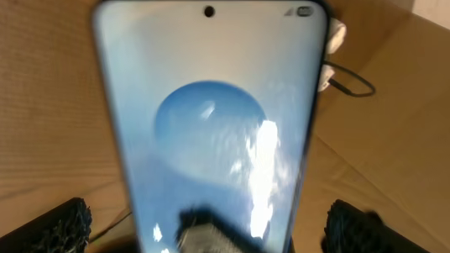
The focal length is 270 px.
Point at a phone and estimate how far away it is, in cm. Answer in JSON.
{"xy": [211, 57], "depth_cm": 8.9}
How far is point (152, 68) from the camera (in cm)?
9.2
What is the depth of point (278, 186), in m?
0.114
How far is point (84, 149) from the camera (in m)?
0.264
